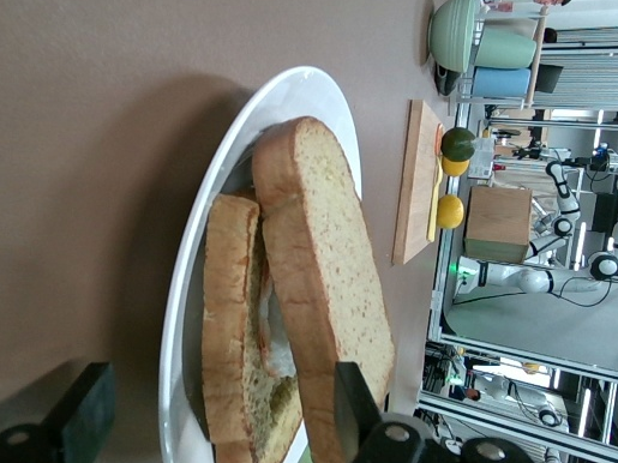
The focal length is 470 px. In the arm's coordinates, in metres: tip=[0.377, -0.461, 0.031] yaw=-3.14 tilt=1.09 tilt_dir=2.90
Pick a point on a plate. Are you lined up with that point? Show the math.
Plate: at (304, 90)
Spot straight below the gripper: (138, 349)
Gap right in the image ~ 0.099 m
Gap up in the image ~ 0.093 m
Image right, in the arm's axes = (cos(yaw), sin(yaw)) = (cos(-3.14), sin(-3.14)) = (-1.000, -0.002)
Image up, in the arm's axes = (-sin(yaw), cos(yaw)) = (0.002, -1.000)
Move = gap right * image right + gap up * image up = 0.099 * (-1.000, -0.002) + 0.093 * (0.002, -1.000) = (-0.099, -0.093) m
Target = tip + move = (0.377, -0.461) + (-0.099, -0.093) = (0.278, -0.554) m
Distance to move = sqrt((-0.099)**2 + (-0.093)**2) = 0.136 m
Lined up (within 0.02 m)? 0.136 >= 0.02, so no
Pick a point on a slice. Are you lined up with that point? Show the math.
Slice: at (315, 228)
Spot straight below the gripper: (138, 349)
Gap right in the image ~ 0.038 m
Gap up in the image ~ 0.047 m
Image right, in the arm's axes = (cos(yaw), sin(yaw)) = (cos(-3.14), sin(-3.14)) = (-1.000, -0.002)
Image up, in the arm's axes = (-sin(yaw), cos(yaw)) = (0.002, -1.000)
Move = gap right * image right + gap up * image up = 0.038 * (-1.000, -0.002) + 0.047 * (0.002, -1.000) = (-0.038, -0.047) m
Target = tip + move = (0.377, -0.461) + (-0.038, -0.047) = (0.339, -0.508) m
Distance to move = sqrt((-0.038)**2 + (-0.047)**2) = 0.060 m
Lined up (within 0.02 m)? 0.060 >= 0.02, so no
